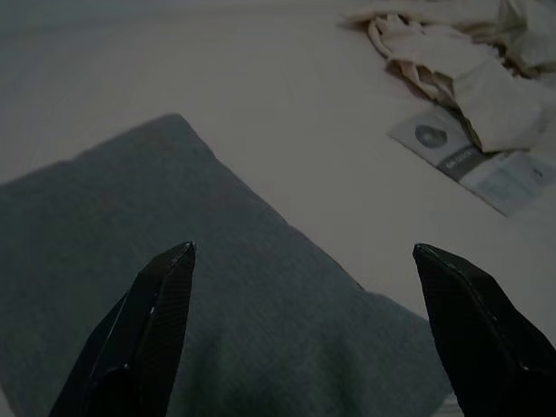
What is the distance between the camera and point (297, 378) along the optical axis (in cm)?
22.9

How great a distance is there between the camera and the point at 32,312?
25.1cm

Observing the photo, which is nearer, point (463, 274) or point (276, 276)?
point (463, 274)

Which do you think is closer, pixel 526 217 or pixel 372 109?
pixel 526 217

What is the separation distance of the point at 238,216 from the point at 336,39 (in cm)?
61.9

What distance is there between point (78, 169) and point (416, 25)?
68.8 centimetres

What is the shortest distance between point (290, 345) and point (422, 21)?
0.755m

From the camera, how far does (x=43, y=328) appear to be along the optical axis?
24.5cm

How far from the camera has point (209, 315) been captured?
25.0 cm

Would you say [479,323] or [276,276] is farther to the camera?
[276,276]

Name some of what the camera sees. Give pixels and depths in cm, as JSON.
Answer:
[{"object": "pillow", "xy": [248, 292], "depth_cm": 26.4}]

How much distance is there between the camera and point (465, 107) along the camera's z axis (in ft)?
1.900

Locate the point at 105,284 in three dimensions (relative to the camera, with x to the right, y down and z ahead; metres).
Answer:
(-0.123, 0.054, 0.263)

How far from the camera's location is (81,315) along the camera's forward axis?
249 millimetres

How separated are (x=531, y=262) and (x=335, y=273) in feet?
0.932

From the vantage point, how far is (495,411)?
7.4 cm

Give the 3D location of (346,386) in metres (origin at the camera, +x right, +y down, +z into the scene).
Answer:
(0.042, 0.110, 0.230)

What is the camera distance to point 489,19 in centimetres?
69.8
